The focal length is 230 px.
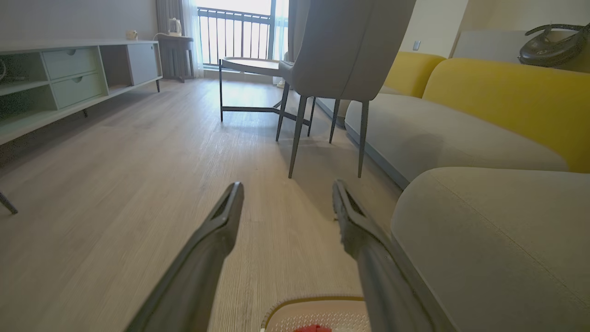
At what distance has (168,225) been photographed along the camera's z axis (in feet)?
2.561

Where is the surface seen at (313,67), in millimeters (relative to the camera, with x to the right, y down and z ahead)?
(83, -378, 931)

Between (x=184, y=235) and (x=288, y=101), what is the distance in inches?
68.39

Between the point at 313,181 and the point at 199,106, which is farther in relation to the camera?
the point at 199,106

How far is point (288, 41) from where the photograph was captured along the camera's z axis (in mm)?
3164

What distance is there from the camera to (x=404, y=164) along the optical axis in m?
1.056

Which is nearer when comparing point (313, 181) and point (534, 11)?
point (313, 181)

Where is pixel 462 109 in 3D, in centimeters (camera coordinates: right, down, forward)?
(110.6, -31.5, 144.1)

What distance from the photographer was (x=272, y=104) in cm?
235.7

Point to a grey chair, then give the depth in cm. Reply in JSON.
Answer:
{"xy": [341, 50], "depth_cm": 87.9}

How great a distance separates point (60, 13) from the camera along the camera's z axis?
1.558m

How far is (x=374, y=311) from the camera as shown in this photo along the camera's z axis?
0.063 m

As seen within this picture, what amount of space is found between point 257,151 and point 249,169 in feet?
0.700

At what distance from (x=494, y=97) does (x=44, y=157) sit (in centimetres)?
243.8

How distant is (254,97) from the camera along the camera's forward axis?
8.369ft

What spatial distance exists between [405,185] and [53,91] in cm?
186.8

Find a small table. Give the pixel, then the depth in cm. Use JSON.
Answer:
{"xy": [250, 67], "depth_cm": 142.1}

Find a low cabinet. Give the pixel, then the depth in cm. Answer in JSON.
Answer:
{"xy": [69, 74], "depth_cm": 121.2}

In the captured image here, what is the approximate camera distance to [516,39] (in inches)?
57.01

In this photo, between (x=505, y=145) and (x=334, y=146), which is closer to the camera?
(x=505, y=145)
